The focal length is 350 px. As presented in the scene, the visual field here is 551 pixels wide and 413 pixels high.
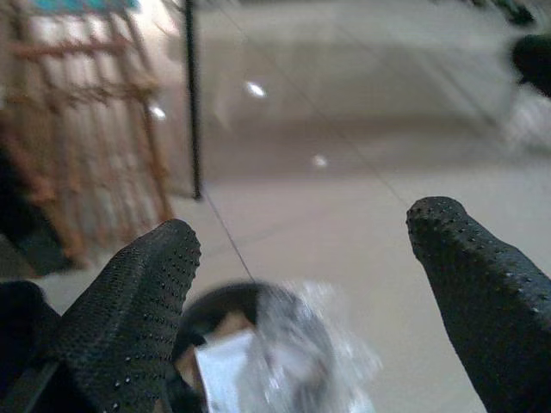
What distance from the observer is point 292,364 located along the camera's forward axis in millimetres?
458

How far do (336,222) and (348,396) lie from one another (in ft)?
1.72

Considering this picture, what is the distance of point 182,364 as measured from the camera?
0.52m

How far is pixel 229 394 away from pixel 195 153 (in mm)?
530

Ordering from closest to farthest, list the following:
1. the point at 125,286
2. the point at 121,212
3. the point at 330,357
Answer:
the point at 125,286 → the point at 330,357 → the point at 121,212

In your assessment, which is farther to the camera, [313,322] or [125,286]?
[313,322]

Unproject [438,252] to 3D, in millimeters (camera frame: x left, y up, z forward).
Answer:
(-38, -11, 83)

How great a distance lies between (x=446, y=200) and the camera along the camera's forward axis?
0.09m

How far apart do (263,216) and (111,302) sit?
33.07 inches

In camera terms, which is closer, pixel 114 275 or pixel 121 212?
pixel 114 275

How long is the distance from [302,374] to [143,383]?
42.8 cm

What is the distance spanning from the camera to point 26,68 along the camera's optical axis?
505mm

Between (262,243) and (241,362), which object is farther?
(262,243)

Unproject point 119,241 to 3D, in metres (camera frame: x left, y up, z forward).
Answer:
(0.358, -0.078, 0.787)

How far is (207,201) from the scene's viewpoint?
904mm

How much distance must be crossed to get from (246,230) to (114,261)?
2.628ft

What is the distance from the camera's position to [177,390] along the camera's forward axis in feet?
1.57

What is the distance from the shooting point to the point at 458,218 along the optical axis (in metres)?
0.08

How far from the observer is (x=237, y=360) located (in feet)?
1.67

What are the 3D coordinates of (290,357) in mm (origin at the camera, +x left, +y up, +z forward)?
(-17, -201, 465)

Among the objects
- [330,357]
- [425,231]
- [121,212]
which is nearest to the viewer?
[425,231]

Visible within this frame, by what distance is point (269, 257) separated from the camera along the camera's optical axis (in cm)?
83.7

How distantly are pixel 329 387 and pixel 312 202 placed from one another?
1.850ft
